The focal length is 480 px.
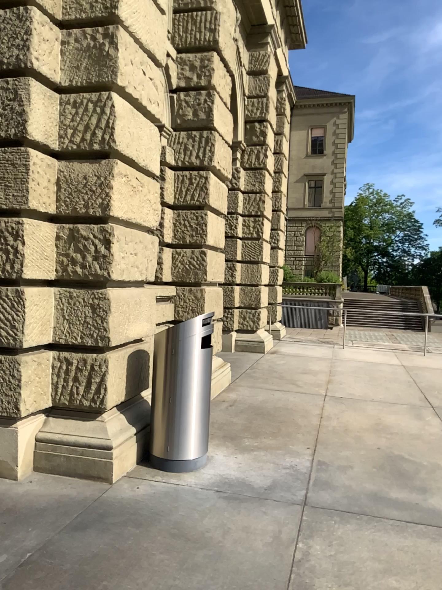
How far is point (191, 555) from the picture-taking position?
8.80 ft

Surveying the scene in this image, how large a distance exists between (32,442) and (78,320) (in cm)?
99

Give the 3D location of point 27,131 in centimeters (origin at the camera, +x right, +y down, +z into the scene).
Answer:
(-146, -119, 367)

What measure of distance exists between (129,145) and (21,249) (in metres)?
1.20

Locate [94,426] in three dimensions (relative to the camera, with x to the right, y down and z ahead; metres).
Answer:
(-0.98, 1.08, 3.79)

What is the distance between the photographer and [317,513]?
315 cm

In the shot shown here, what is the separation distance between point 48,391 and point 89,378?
0.34m

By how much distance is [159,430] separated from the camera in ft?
12.9

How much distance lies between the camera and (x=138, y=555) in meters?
2.65

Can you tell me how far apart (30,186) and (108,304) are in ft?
3.49

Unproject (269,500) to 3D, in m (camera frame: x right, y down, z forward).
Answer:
(0.34, 1.44, 3.30)

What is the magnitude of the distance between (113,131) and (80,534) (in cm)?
288

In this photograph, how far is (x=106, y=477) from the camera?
3.65 m

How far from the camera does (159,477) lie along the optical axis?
3.69 meters

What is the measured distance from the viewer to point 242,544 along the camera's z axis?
9.25ft

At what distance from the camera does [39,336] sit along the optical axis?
12.4 feet

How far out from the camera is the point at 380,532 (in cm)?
299
